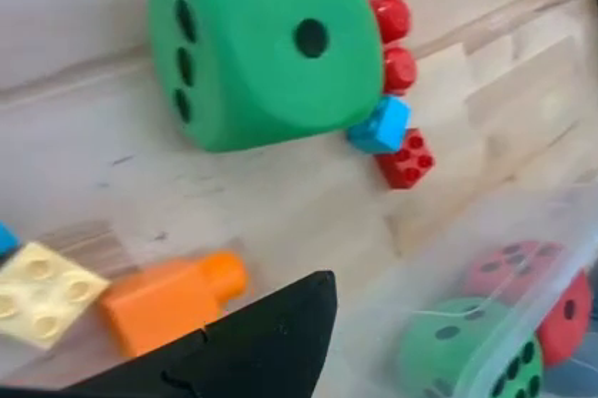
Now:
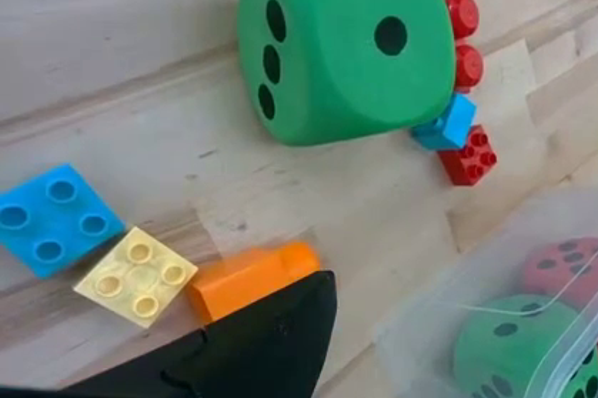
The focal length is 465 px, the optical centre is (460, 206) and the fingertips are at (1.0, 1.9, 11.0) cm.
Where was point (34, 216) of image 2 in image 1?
out of view
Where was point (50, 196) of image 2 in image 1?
out of view
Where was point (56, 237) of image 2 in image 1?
out of view
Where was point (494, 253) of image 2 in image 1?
[435, 256]
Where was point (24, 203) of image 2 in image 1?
out of view
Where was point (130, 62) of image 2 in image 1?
[23, 63]
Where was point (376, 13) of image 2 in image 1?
[294, 15]
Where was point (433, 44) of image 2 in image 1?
[357, 47]
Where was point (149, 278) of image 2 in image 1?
[49, 296]
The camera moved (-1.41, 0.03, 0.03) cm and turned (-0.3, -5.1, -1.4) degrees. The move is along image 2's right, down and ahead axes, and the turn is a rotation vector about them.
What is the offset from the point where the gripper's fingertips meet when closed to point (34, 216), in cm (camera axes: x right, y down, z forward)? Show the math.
Same point in image 1: out of view, so can't triangulate
Depth by eye ≈ 16.7 cm
Right of the camera ≈ -15.6 cm
Down from the camera ≈ 0.4 cm
From the fingertips = (right, down, depth) − fingertips = (-15.6, 0.4, 16.7) − (1.0, 1.9, 11.0) = (-16.6, -1.5, 5.7) cm
Is that point where the fingertips would close? no
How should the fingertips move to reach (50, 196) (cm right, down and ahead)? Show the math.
Same point in image 1: out of view, so can't triangulate
Depth by eye ≈ 16.8 cm
Right of the camera ≈ -15.1 cm
Down from the camera ≈ -0.4 cm
From the fingertips = (right, down, depth) − fingertips = (-15.1, -0.4, 16.8) − (1.0, 1.9, 11.0) = (-16.1, -2.3, 5.8) cm
Is that point where the fingertips would close? no
